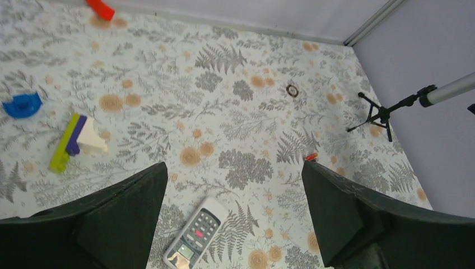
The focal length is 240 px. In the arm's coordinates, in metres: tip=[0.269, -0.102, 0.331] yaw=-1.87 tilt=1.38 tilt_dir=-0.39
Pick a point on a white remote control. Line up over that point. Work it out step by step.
White remote control: at (187, 249)
Going straight down, the gripper lands at: (160, 228)
Gap right in the image ≈ 0.046 m
Gap up in the image ≈ -0.032 m
Image right, in the arm's axes = (cos(yaw), sin(yaw)) = (cos(-1.87), sin(-1.87)) = (-0.295, -0.956)
Image up, in the arm's axes = (-sin(yaw), cos(yaw)) = (0.956, -0.295)
Move = gap right × image right + gap up × image up = 0.046 × (-0.295, -0.956) + (-0.032) × (0.956, -0.295) = (-0.044, -0.035) m
Goal = tip + move = (0.269, -0.102) + (-0.044, -0.035) = (0.225, -0.137) m
Length of the move = √((-0.044)² + (-0.035)²) = 0.056 m
Lined up to begin with (within 0.02 m)? 0.056 ≥ 0.02, so no
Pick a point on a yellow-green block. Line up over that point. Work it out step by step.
Yellow-green block: at (60, 159)
Going straight down, the gripper lands at: (160, 228)
Gap right in the image ≈ -0.164 m
Gap up in the image ≈ 0.083 m
Image right, in the arm's axes = (cos(yaw), sin(yaw)) = (cos(-1.87), sin(-1.87)) = (-0.295, -0.956)
Image up, in the arm's axes = (-sin(yaw), cos(yaw)) = (0.956, -0.295)
Move = gap right × image right + gap up × image up = -0.164 × (-0.295, -0.956) + 0.083 × (0.956, -0.295) = (0.128, 0.132) m
Goal = tip + move = (0.269, -0.102) + (0.128, 0.132) = (0.397, 0.030) m
Length of the move = √(0.128² + 0.132²) = 0.184 m
Lined up to begin with (within 0.02 m)? 0.184 ≥ 0.02, so no
